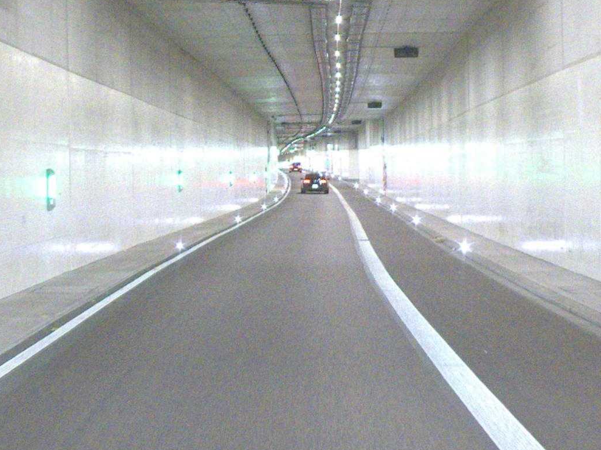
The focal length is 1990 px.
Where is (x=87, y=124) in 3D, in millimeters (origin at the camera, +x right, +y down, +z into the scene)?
(-3231, -1517, 30232)

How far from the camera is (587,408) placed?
499 inches

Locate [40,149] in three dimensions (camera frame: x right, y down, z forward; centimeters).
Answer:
(-330, -96, 2525)

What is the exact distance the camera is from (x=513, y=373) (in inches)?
590

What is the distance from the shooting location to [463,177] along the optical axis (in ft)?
203

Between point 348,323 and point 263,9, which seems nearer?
point 348,323

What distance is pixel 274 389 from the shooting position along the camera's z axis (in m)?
14.1

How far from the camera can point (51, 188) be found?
85.1 ft

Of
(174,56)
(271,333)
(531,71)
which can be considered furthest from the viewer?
(174,56)

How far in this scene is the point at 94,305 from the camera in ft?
74.6

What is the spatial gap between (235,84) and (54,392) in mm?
56847

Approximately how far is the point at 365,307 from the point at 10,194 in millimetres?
4232

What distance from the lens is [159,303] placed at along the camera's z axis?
2346cm

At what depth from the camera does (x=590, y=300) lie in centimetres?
2247

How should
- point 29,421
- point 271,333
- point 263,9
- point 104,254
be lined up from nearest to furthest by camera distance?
point 29,421 → point 271,333 → point 104,254 → point 263,9

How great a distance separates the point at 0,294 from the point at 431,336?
18.2ft

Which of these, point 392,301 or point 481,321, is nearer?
point 481,321

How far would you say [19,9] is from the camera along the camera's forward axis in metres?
23.7

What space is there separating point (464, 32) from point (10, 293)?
31273 millimetres

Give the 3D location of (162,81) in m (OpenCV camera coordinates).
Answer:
(-2.98, -3.09, 43.01)

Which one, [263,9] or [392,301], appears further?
[263,9]

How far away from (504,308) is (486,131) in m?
28.9

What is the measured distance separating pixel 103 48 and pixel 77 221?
526cm
